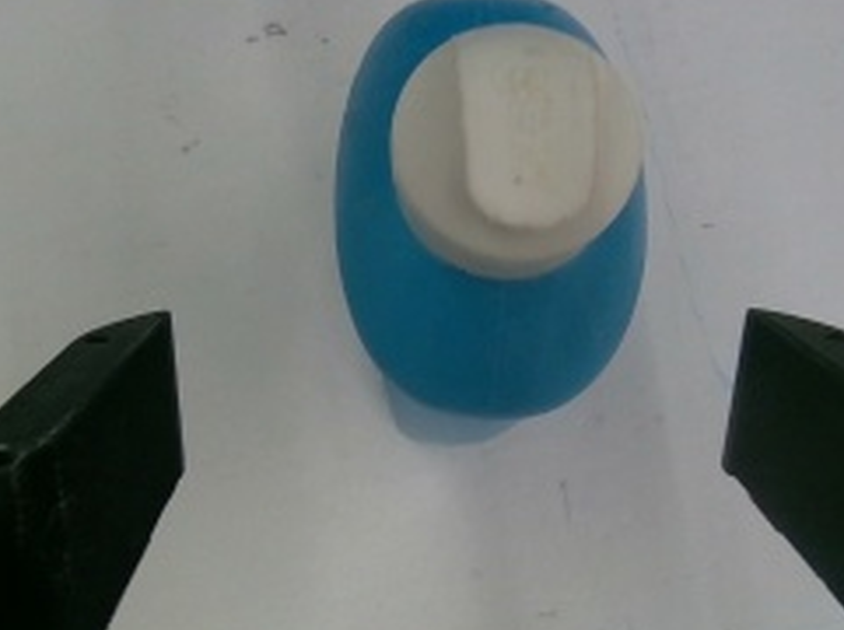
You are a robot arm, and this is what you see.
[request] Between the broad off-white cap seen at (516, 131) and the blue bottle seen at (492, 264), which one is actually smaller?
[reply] the broad off-white cap
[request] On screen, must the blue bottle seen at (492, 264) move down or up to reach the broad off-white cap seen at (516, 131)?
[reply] up
